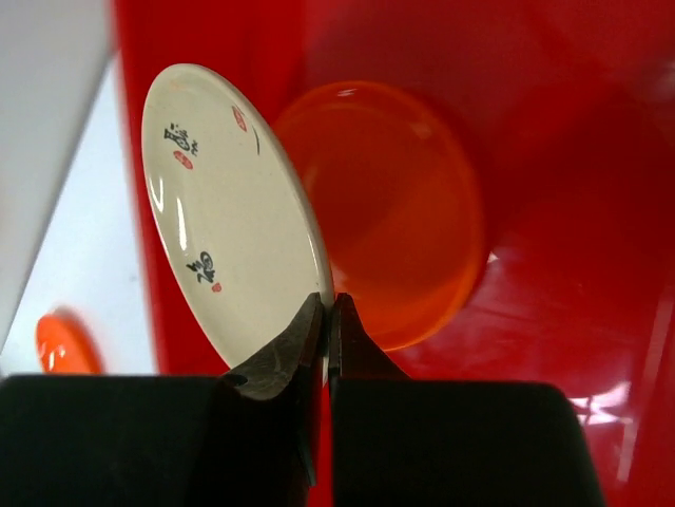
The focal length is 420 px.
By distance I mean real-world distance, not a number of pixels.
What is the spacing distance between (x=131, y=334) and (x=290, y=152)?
12.81 inches

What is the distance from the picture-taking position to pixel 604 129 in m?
0.172

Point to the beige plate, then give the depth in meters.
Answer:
(227, 210), 0.199 meters

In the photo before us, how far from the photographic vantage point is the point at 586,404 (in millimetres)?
201

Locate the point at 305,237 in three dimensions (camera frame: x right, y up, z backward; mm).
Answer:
(-14, 4, -136)

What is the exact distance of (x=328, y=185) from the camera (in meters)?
0.231

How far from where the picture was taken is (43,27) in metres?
0.311

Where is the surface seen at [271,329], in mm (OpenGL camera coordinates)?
(-37, -38, -201)

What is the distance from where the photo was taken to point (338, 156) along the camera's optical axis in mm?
224

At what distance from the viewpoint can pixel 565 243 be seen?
190 mm

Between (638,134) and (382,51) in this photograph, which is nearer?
(638,134)

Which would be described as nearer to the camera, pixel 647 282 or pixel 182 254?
pixel 647 282

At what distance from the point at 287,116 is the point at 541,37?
0.429ft

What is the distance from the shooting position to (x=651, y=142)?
0.539 ft

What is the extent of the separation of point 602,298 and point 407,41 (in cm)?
15.6

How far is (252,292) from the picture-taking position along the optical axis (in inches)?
8.13

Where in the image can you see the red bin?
(570, 127)

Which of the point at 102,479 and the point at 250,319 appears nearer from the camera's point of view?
the point at 102,479

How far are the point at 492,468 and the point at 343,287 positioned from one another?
0.689ft
